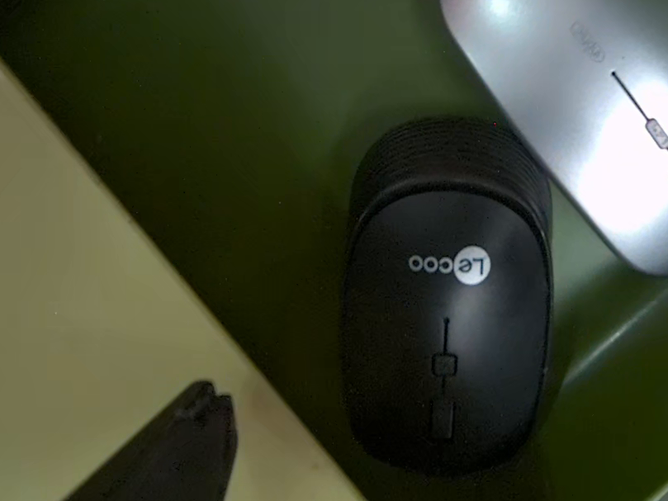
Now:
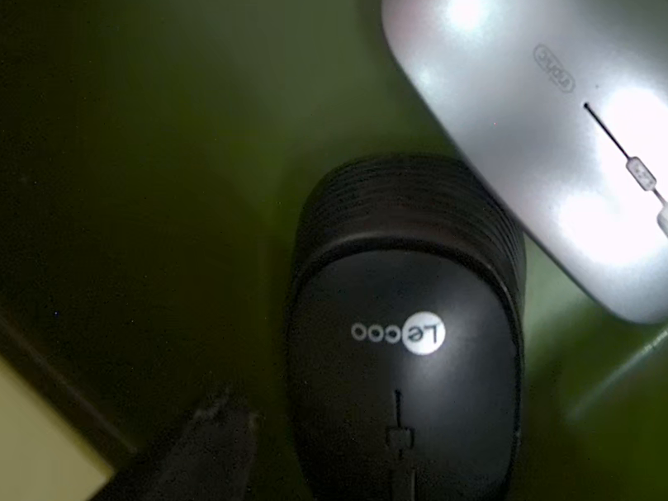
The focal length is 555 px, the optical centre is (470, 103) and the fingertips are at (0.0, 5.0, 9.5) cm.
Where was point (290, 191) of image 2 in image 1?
[344, 153]
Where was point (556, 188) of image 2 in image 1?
[585, 149]
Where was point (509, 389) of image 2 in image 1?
[540, 324]
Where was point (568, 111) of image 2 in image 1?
[598, 78]
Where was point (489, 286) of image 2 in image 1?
[529, 227]
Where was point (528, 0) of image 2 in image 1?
out of view
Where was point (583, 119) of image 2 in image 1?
[610, 85]
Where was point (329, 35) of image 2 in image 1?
[382, 22]
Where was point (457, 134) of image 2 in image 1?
[502, 97]
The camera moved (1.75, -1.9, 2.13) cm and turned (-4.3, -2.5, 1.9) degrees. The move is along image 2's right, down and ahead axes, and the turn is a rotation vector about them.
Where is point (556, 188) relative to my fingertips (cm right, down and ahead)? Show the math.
In image 1: (585, 149)
Lens distortion: small
With the camera's turn undone = (585, 149) rotated by (4.3, 2.5, -1.9) degrees = (611, 103)
Disparity in y = 103 - 188 = -85 px
Pixels from centre = 103 - 103 = 0 px
Depth = (focal length * move down - pixels from centre * move ahead) / disparity = (555 * (-1.9) - 0 * 2.13) / (-85) = (-1054.5 - 0) / (-85) = -1054.5 / (-85) = 12.4 cm
Right of the camera = (x - centre x) * depth / focal length = (556 - 470) * 12.4 / 555 = 1.9 cm
Down from the camera = (y - centre y) * depth / focal length = (188 - 103) * 12.4 / 555 = 1.9 cm
Offset = (right, down, depth) - fingertips = (1.9, 1.9, 12.4) - (0.0, 5.0, 9.5) = (1.9, -3.1, 2.9) cm
Between the fingers? no
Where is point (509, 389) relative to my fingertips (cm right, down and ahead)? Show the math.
In image 1: (540, 324)
Lens distortion: small
With the camera's turn undone = (540, 324) rotated by (4.3, 2.5, -1.9) degrees = (569, 276)
Disparity in y = 276 - 389 = -113 px
Pixels from centre = 276 - 103 = 173 px
Depth = (focal length * move down - pixels from centre * move ahead) / disparity = (555 * (-1.9) - 173 * 2.13) / (-113) = (-1054.5 - 368.49) / (-113) = -1422.99 / (-113) = 12.6 cm
Right of the camera: about 0.9 cm
Down from the camera: about 6.1 cm
Offset = (right, down, depth) - fingertips = (0.9, 6.1, 12.6) - (0.0, 5.0, 9.5) = (0.9, 1.1, 3.1) cm
Between the fingers? no
